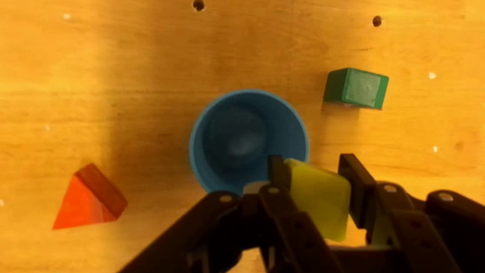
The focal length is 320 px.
**Question:** Do you know how wide the green block at (356, 86) is?
**Answer:** 3cm

**Question:** Measure the green block at (356, 86) for me, longest side.
**Answer:** 6cm

**Question:** depth of the cup at (248, 127)
**Answer:** 31cm

